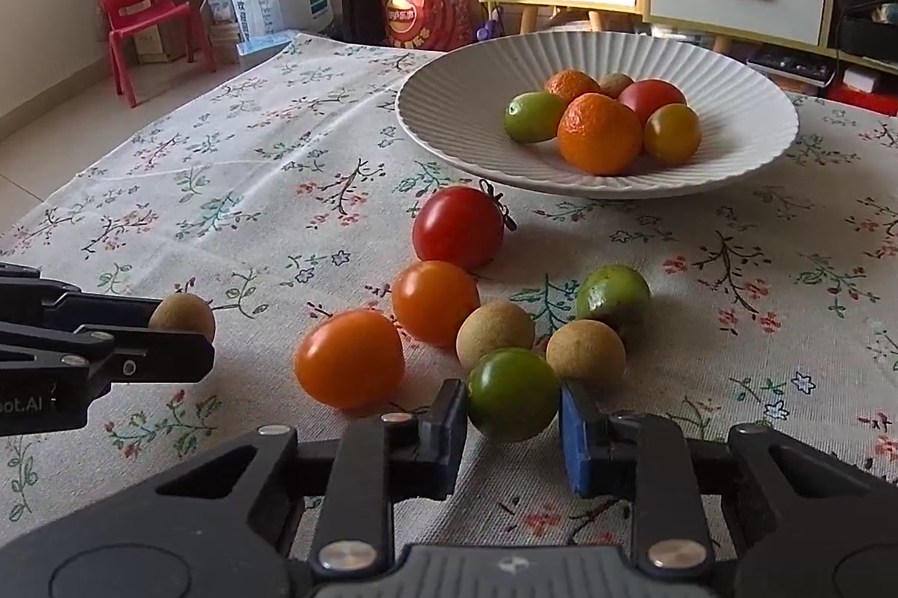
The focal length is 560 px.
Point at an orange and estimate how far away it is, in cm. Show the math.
Position in the image: (600, 133)
Opposite edges: (563, 117), (638, 154)
Apparent size = sqrt((638 - 563)^2 + (154 - 117)^2) = 84 px
True size: about 3.9 cm
Distance = focal length * true size / apparent size = 560 * 3.9 / 84 = 26.0 cm
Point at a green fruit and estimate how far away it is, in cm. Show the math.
Position in the image: (513, 384)
Opposite edges: (513, 348), (513, 441)
Apparent size = 441 - 348 = 93 px
True size: about 2.4 cm
Distance = focal length * true size / apparent size = 560 * 2.4 / 93 = 14.5 cm
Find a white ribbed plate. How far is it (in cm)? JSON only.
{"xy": [450, 106], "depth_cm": 28.9}
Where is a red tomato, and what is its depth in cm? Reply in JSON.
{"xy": [647, 97], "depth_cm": 27.3}
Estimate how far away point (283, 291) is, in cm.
22.7
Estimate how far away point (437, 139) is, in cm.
24.7
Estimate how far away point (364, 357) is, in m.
0.168
